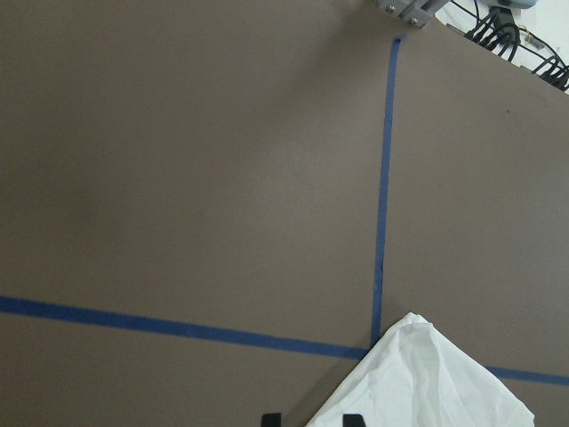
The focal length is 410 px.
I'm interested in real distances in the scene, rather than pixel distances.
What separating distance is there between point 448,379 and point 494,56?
0.410 m

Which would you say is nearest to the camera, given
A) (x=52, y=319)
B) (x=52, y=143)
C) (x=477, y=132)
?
(x=52, y=319)

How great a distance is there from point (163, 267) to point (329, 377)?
0.163 m

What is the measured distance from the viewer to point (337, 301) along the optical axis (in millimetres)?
359

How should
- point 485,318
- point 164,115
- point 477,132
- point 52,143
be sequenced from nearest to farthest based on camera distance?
point 52,143 < point 164,115 < point 485,318 < point 477,132

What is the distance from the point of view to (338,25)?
431 mm

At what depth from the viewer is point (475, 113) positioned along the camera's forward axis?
1.626 feet

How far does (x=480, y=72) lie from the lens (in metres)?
0.519

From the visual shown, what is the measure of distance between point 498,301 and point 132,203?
0.381m

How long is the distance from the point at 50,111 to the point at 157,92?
0.079 meters

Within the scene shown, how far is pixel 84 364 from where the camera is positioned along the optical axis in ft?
0.880

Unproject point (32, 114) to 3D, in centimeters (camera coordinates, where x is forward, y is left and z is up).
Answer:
(28.8, 17.6, 7.1)

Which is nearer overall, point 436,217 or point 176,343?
point 176,343

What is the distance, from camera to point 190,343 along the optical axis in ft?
0.977

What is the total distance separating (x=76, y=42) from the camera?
0.312 meters

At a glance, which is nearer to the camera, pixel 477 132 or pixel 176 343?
pixel 176 343

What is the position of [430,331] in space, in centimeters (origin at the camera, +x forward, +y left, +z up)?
(39.5, -13.9, -11.0)

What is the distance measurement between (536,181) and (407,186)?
21.4 cm

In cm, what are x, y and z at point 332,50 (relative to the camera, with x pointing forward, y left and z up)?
(42.0, -4.9, 16.8)

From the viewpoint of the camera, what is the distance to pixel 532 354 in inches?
17.55

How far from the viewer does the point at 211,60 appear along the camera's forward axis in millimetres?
358

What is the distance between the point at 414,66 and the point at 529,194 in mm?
213

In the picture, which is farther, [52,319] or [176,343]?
[176,343]
